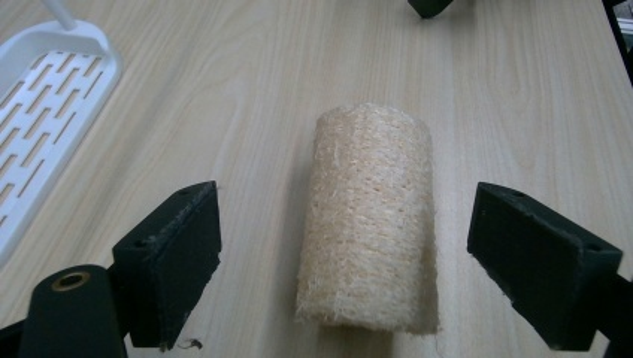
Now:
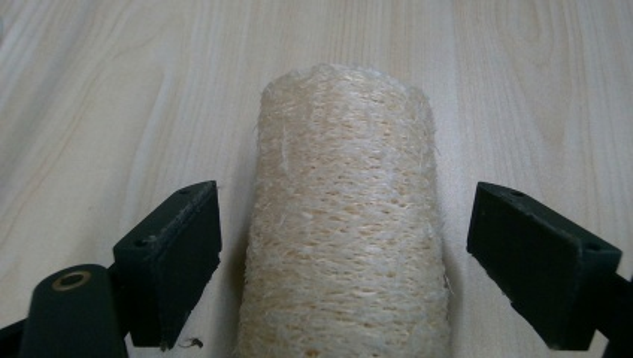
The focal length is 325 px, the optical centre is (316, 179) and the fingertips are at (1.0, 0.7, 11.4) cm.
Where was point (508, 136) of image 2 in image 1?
[491, 162]
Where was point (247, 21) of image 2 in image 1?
[298, 69]
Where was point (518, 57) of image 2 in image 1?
[502, 105]
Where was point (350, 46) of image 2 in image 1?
[374, 91]
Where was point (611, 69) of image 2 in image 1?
[573, 117]
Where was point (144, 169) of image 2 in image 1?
[221, 170]
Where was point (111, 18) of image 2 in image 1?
[199, 62]
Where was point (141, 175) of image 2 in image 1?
[219, 174]
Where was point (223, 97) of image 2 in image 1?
[280, 123]
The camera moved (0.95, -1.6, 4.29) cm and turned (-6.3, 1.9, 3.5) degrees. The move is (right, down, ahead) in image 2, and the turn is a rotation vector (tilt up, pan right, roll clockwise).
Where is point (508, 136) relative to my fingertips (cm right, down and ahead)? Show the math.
In image 1: (491, 162)
Lens distortion: small
Without the rotation = (491, 162) rotated by (6.3, -1.9, -3.5) degrees = (477, 116)
Disparity in x = 477 − 508 = -31 px
Pixels from centre = 477 − 316 = 161 px
Depth = (focal length × move right − pixels from centre × move ahead) ÷ disparity = (325 × 0.95 − 161 × 4.29) ÷ (-31) = (308.75 − 690.69) ÷ (-31) = -381.94 ÷ (-31) = 12.3 cm
Right of the camera = (x − centre x) × depth ÷ focal length = (508 − 316) × 12.3 ÷ 325 = 7.3 cm
Down from the camera = (y − centre y) × depth ÷ focal length = (136 − 179) × 12.3 ÷ 325 = -1.6 cm
Offset = (right, down, depth) − fingertips = (7.3, -1.6, 12.3) − (1.0, 0.7, 11.4) = (6.3, -2.3, 0.9) cm
Between the fingers? no
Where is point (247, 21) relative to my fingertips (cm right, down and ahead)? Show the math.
In image 1: (298, 69)
Lens distortion: small
Without the rotation = (298, 69) rotated by (6.3, -1.9, -3.5) degrees = (278, 29)
Disparity in x = 278 − 247 = 31 px
Pixels from centre = 278 − 316 = -38 px
Depth = (focal length × move right − pixels from centre × move ahead) ÷ disparity = (325 × 0.95 − (-38) × 4.29) ÷ 31 = (308.75 − (-163.02)) ÷ 31 = 471.77 ÷ 31 = 15.2 cm
Right of the camera = (x − centre x) × depth ÷ focal length = (247 − 316) × 15.2 ÷ 325 = -3.2 cm
Down from the camera = (y − centre y) × depth ÷ focal length = (21 − 179) × 15.2 ÷ 325 = -7.4 cm
Offset = (right, down, depth) − fingertips = (-3.2, -7.4, 15.2) − (1.0, 0.7, 11.4) = (-4.2, -8.1, 3.8) cm
Between the fingers? no
